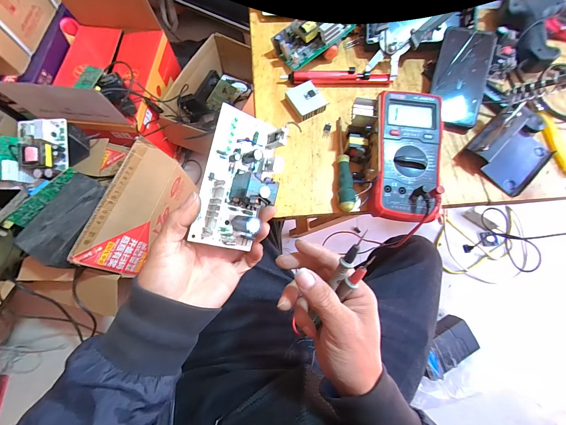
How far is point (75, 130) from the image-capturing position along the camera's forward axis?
64.0cm

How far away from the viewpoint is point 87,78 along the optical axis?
694 millimetres

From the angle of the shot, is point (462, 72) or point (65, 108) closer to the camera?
point (462, 72)

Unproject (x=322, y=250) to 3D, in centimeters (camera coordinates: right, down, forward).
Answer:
(4.2, 4.0, 26.6)

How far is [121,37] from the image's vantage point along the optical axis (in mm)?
849

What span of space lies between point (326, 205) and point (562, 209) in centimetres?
75.1

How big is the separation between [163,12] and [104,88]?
546 mm

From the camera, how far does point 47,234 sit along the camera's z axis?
53.0 cm

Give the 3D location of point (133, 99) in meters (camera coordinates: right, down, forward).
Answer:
(-0.437, -0.331, 0.745)

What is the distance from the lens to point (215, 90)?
39.36 inches

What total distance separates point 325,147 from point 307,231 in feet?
1.412

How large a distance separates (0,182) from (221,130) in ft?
2.652

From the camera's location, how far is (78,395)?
21.3cm

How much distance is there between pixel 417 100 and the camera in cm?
35.9

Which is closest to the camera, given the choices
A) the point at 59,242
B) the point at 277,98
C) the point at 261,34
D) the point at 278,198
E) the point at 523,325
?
the point at 278,198

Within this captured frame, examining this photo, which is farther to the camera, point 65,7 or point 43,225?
point 65,7

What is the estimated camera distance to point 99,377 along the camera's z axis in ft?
0.698

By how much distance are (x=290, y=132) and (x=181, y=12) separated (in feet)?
3.611

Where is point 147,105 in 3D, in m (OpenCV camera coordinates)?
(-0.412, -0.326, 0.777)

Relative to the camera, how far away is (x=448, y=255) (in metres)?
0.880

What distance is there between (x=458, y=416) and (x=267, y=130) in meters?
1.046

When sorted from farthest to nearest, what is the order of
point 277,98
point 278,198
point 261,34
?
1. point 261,34
2. point 277,98
3. point 278,198

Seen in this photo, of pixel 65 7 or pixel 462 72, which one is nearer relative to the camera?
pixel 462 72
